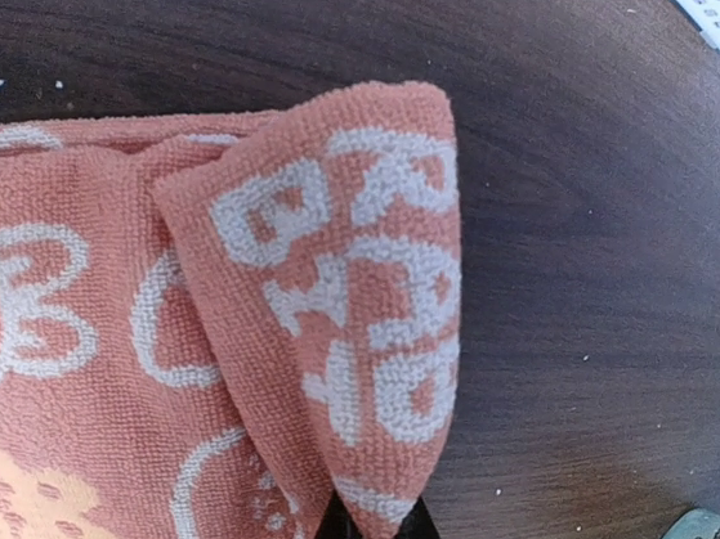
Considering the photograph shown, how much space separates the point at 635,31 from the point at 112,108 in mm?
212

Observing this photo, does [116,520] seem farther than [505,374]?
No

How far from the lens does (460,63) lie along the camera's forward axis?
128mm

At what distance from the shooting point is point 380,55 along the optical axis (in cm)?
12.0

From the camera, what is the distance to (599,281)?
0.148 m

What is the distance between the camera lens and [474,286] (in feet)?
0.434

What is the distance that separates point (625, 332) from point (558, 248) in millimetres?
53

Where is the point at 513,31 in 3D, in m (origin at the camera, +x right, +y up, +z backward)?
(0.054, 0.085, -0.133)

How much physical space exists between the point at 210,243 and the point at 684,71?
0.768 feet

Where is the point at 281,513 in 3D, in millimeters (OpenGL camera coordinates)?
(-21, -63, -99)

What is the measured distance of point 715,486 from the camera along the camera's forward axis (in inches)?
7.81

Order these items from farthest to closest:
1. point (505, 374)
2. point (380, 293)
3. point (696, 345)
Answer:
point (696, 345) > point (505, 374) > point (380, 293)

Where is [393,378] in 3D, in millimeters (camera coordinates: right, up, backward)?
(5, -18, -69)

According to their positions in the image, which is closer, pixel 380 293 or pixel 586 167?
pixel 380 293

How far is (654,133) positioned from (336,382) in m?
0.178

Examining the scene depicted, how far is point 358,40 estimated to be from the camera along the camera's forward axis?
0.387 ft

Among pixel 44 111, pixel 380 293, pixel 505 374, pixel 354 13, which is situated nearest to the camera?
pixel 380 293

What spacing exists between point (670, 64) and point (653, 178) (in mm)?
67

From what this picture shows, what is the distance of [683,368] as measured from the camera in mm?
171

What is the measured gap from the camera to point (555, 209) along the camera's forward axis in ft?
0.461

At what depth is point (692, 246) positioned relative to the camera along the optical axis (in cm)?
16.8

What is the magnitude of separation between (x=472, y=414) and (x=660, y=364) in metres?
0.105

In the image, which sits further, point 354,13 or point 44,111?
point 354,13
